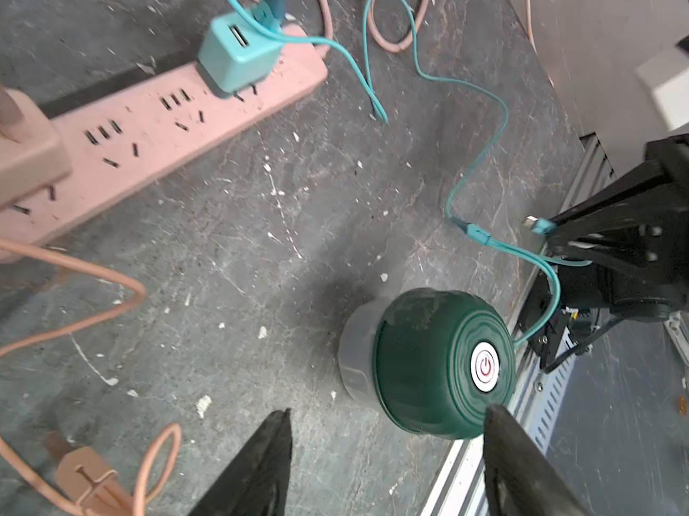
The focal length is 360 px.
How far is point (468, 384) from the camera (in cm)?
20.3
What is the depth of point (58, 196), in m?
0.176
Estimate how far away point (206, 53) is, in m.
0.208
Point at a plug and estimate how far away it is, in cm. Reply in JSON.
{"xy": [239, 53], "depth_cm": 19.9}
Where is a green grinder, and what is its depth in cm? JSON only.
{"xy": [426, 348], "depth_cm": 20.4}
